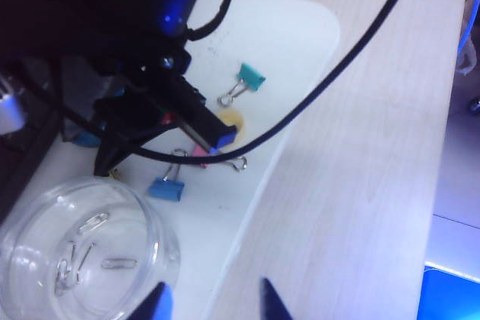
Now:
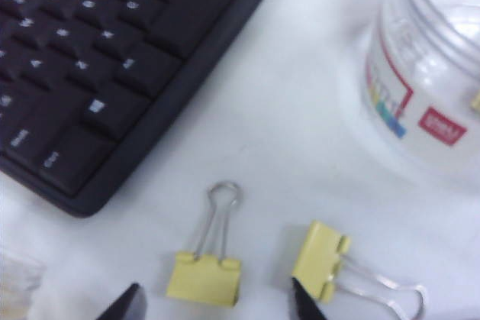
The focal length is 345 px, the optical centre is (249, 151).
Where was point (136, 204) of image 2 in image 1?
out of view
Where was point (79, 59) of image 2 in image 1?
out of view
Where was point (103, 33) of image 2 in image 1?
out of view
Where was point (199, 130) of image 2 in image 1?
out of view
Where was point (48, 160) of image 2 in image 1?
out of view
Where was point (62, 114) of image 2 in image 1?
out of view
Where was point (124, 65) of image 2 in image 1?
out of view
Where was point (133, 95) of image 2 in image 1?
out of view
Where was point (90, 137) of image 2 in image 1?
out of view
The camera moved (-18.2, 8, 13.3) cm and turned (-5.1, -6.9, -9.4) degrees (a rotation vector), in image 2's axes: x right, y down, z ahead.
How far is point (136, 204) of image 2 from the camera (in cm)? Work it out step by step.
Same point in image 1: out of view, so can't triangulate
Depth by eye ≈ 15.4 cm
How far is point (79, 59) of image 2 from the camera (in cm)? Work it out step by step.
Same point in image 1: out of view, so can't triangulate
Depth by eye ≈ 15.9 cm
